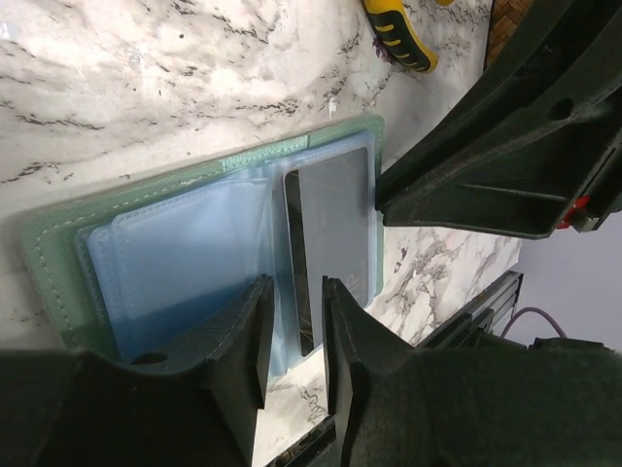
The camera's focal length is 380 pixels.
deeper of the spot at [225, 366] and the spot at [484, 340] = The spot at [484, 340]
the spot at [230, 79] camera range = 5 inches
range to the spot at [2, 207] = 3 inches
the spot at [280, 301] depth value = 6 inches
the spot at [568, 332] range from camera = 27 inches
